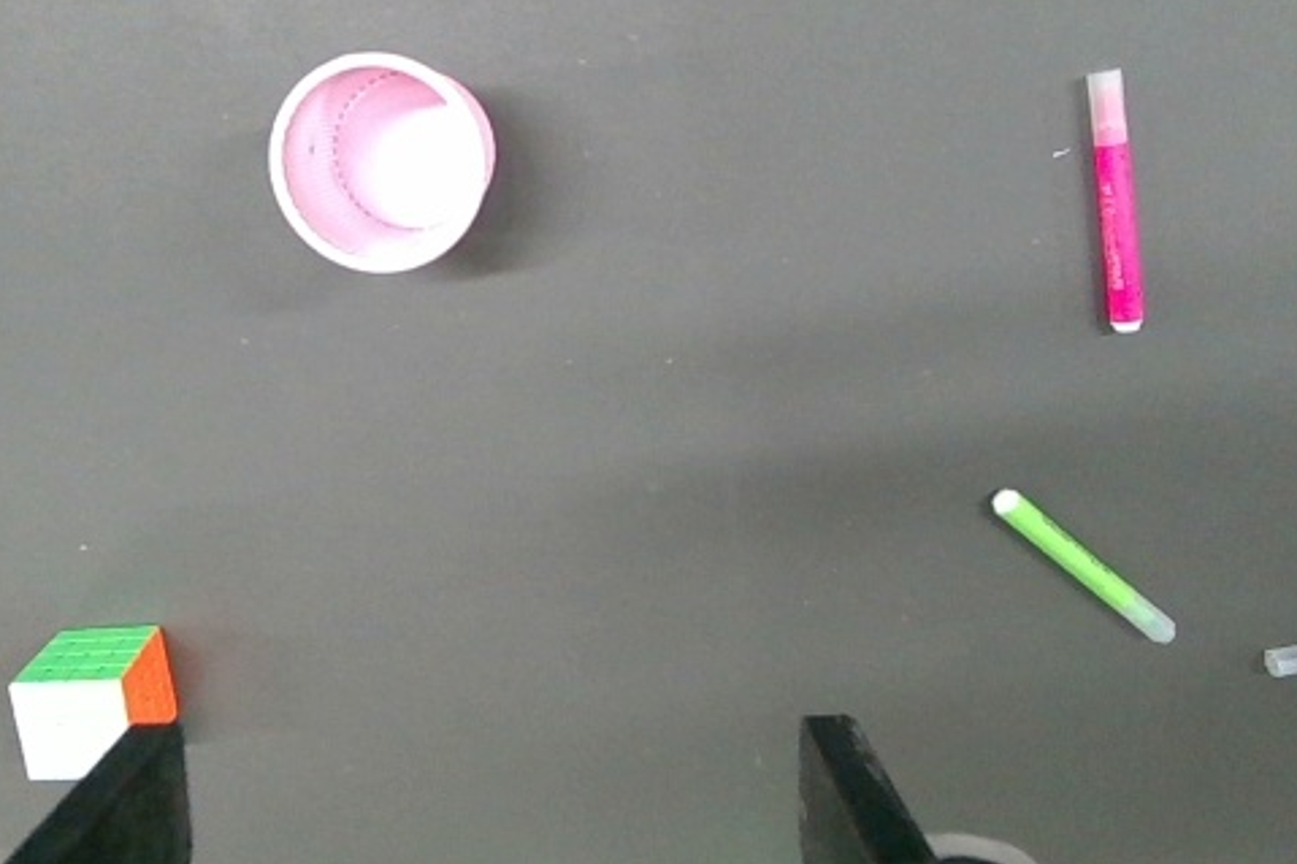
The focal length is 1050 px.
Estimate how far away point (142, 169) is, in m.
0.529
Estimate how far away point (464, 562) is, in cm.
58.7
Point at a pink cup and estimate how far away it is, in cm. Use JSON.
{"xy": [385, 161], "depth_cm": 52.1}
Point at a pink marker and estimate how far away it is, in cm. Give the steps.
Pixel: (1114, 207)
Edges: (1102, 71), (1129, 332)
Apparent size = sqrt((1129 - 1102)^2 + (332 - 71)^2) = 262 px
Physical size ≈ 13.2 cm
Distance from the camera = focal length * physical size / apparent size = 1050 * 13.2 / 262 = 52.9 cm
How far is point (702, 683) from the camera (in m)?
0.605
